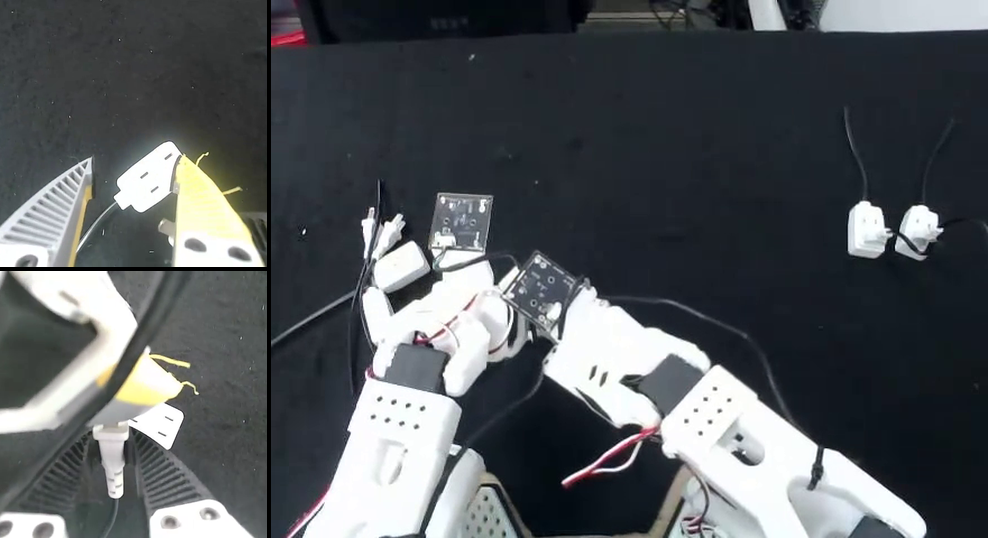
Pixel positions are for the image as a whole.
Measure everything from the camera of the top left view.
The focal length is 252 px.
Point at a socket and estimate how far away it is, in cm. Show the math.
Pixel: (147, 178)
Edge pixels: (137, 162), (164, 197)
Size in pixels = √((164 - 137)² + (197 - 162)²) = 44 px
Actual size ≈ 3.1 cm
Distance = focal length × actual size / size in pixels = 252 × 3.1 / 44 = 17.8 cm
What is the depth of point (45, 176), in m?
0.187
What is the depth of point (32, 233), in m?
0.080
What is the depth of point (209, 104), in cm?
21.7
